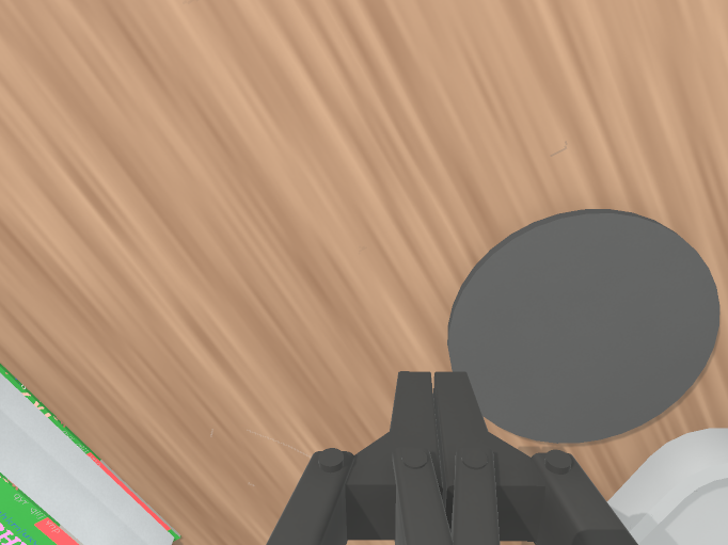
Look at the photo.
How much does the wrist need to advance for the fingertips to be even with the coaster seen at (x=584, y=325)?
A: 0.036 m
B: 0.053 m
B
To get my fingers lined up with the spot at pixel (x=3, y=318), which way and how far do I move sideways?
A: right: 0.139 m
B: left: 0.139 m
B
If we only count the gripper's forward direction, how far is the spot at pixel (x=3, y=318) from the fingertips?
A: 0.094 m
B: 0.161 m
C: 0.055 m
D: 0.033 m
C
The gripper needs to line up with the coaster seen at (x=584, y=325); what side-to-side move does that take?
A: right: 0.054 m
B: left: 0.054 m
A
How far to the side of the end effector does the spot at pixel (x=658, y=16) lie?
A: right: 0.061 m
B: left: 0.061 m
A
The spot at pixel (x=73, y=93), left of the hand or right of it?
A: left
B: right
A
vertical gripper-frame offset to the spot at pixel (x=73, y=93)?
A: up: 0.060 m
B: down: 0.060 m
A
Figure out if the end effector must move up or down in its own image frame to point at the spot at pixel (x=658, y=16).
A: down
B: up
B
